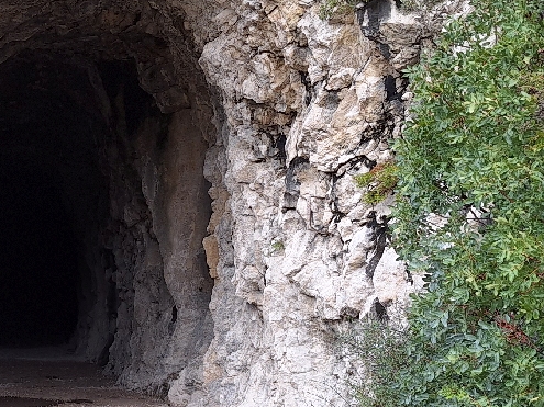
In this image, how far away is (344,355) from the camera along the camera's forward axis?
9.34m

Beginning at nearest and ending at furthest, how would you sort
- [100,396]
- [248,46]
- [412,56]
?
[412,56], [248,46], [100,396]

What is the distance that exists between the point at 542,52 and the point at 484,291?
3.86ft

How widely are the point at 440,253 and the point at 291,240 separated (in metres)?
6.40

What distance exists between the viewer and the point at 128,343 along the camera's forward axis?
18697mm

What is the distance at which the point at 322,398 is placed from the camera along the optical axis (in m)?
10.2

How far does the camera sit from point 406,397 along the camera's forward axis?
5515 millimetres

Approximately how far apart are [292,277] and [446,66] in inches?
230

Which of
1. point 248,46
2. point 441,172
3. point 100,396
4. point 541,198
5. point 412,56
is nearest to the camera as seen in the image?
point 541,198

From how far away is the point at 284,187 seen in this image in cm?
1179

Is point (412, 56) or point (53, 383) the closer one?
point (412, 56)

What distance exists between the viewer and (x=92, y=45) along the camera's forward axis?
52.8 feet

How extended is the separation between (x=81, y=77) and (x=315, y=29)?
7741mm

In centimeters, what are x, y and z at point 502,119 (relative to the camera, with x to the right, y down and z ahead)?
(102, -37, 459)

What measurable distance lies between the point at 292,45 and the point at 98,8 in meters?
4.44

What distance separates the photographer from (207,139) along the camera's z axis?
49.5 ft

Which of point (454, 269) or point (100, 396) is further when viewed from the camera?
point (100, 396)

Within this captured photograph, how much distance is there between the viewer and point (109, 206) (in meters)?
20.7

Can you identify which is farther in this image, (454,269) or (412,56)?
(412,56)

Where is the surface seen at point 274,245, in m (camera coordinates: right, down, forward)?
(0.00, 0.53, 11.61)

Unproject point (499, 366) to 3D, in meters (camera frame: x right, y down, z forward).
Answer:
(0.99, 0.75, 4.37)

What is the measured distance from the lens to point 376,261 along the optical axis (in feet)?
33.0

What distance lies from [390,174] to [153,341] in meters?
11.1
